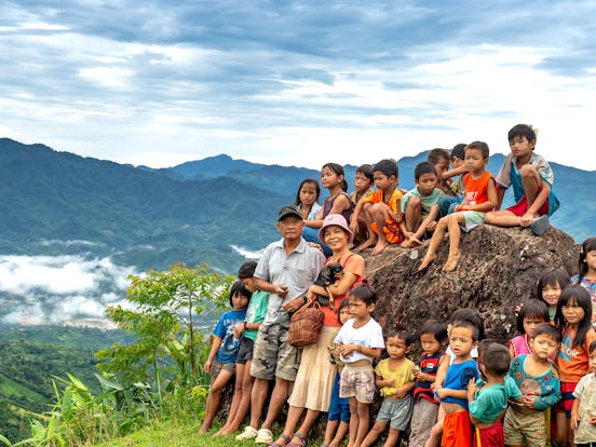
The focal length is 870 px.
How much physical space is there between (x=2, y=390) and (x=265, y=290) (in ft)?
239

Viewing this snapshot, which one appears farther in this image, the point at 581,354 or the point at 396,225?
the point at 396,225

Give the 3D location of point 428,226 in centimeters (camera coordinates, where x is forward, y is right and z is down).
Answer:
(927, 136, 4)

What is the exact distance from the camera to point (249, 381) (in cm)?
976

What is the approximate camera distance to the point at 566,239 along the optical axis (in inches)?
341

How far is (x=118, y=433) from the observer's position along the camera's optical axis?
12.1 metres

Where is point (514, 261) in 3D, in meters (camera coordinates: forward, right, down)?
(8.26, 2.01, 0.36)

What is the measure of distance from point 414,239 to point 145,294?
5.40 m

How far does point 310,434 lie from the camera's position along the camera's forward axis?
904cm

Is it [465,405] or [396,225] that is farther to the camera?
[396,225]

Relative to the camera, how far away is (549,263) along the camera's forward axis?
8.18 m

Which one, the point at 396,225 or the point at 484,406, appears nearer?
the point at 484,406

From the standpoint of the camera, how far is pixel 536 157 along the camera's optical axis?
28.5 ft

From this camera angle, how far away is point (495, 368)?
6516 mm

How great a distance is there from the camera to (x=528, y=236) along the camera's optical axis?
8.45m

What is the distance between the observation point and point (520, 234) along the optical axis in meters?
8.50

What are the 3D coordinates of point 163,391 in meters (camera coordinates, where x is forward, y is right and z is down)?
(13.31, -2.08, 2.60)

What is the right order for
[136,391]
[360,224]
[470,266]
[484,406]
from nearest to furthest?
[484,406] < [470,266] < [360,224] < [136,391]

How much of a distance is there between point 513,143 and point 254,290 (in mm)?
3107

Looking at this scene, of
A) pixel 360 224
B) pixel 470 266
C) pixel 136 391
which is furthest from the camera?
pixel 136 391

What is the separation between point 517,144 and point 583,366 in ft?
8.53

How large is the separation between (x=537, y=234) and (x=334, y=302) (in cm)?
206

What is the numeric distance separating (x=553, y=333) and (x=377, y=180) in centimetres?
388
